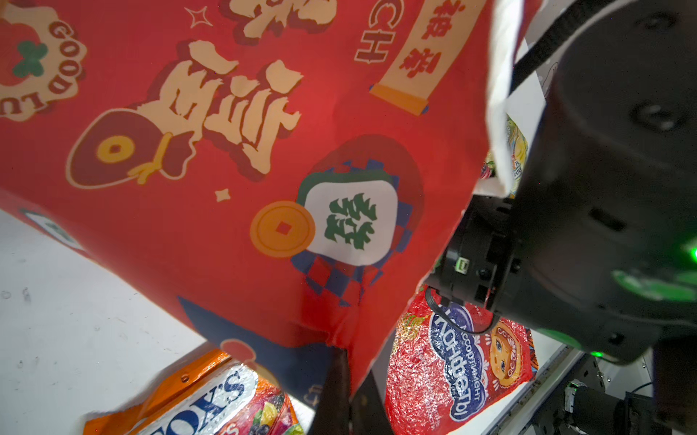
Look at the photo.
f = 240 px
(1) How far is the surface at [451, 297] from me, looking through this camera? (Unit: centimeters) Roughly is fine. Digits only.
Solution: 13
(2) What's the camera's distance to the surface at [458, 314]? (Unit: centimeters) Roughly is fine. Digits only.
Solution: 28
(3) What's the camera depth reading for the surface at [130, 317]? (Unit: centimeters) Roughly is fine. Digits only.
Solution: 20
